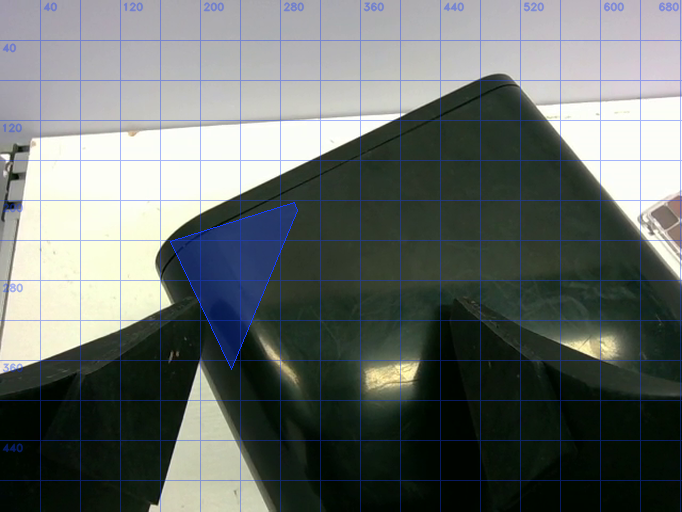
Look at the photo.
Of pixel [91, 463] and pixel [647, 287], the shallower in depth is pixel [91, 463].
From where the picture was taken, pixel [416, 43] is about 32.1 centimetres away.
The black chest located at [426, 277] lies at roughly 15.5 centimetres from the camera.
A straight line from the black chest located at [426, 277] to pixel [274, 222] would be 6.1 centimetres long.
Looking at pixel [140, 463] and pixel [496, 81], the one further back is pixel [496, 81].
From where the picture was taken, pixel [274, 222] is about 16.0 centimetres away.
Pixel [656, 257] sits 16.9 centimetres from the camera.
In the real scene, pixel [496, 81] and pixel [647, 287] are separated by 10.7 centimetres, point to point.
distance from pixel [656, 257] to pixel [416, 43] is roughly 23.8 centimetres
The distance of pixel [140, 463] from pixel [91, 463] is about 2.1 centimetres.
